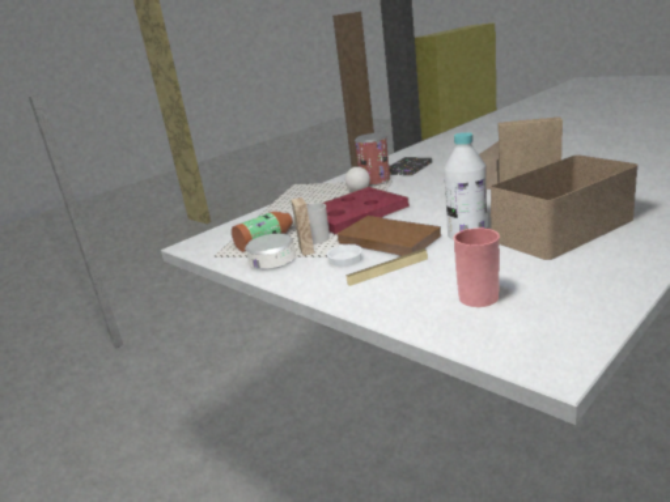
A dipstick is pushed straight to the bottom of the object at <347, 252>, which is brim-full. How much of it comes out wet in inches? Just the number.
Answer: 0.4
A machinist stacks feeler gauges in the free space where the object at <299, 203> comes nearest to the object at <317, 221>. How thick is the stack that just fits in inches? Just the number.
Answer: 0.3
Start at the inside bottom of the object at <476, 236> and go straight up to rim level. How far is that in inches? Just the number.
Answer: 3.5
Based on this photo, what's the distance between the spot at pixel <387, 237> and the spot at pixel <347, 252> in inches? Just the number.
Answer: 3.0
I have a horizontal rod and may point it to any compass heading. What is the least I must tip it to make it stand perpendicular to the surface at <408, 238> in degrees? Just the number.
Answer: 89
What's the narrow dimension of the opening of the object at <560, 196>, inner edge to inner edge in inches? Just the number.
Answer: 4.7
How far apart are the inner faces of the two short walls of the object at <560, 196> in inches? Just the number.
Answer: 8.6
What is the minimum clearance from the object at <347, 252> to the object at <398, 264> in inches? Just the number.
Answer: 1.9
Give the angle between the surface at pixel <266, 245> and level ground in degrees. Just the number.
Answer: 1
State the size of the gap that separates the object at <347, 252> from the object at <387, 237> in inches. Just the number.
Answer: 0.8
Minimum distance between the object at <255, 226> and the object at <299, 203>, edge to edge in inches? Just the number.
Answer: 2.4
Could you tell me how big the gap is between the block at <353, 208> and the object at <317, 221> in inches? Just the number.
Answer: 0.4
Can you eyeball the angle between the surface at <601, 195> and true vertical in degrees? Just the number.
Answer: 0
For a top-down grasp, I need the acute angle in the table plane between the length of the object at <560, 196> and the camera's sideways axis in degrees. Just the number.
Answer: 32
